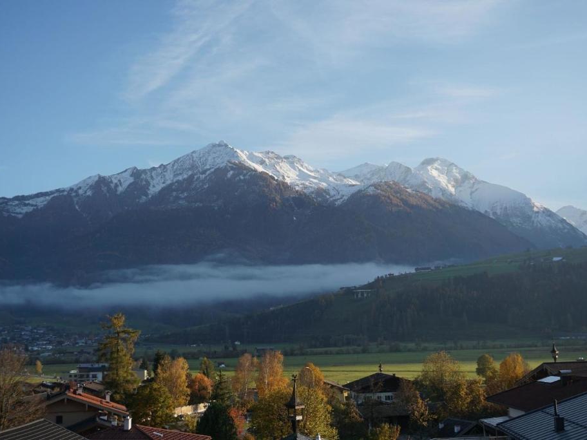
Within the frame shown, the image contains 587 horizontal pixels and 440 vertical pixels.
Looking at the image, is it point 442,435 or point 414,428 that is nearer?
point 442,435

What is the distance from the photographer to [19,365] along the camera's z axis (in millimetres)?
49958

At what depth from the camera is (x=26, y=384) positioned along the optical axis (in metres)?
60.5

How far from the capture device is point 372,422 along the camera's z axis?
5803cm

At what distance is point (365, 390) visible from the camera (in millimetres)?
78253

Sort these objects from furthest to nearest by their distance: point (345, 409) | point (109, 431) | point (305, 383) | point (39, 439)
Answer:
point (305, 383)
point (345, 409)
point (109, 431)
point (39, 439)

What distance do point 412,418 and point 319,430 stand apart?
2245 cm

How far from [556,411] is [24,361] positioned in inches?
1853

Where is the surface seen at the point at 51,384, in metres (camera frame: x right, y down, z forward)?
(-28.79, 19.66, 78.61)

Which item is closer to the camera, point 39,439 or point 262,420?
point 39,439

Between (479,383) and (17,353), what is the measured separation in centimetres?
4497

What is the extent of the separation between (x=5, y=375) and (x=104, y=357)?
1734cm

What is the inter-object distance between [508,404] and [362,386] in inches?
1606

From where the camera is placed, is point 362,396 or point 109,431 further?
point 362,396

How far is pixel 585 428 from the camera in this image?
21270 mm

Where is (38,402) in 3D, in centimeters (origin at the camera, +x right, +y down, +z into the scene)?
(-1823, 1311, 4727)

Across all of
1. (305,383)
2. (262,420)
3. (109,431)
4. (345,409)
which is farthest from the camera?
(305,383)

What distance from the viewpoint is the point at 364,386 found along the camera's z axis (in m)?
79.1

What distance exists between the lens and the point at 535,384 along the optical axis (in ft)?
142

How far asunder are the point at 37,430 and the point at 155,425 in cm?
2665

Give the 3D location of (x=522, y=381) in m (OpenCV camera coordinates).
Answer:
(19.06, 13.44, 54.85)

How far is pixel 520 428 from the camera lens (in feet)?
79.1

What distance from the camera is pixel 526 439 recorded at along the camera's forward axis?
22.5m
